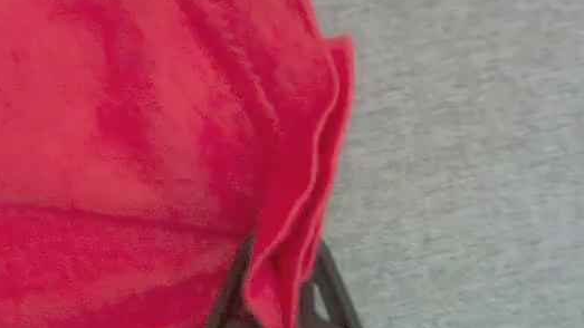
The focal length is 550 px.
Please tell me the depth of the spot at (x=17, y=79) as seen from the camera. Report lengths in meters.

0.097 m

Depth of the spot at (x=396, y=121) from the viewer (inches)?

4.2 in

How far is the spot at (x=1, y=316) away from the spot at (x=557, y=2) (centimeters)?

12.3 cm

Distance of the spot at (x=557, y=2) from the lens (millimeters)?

111 mm

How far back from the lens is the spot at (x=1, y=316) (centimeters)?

10.0 cm

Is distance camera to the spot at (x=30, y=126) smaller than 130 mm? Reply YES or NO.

YES

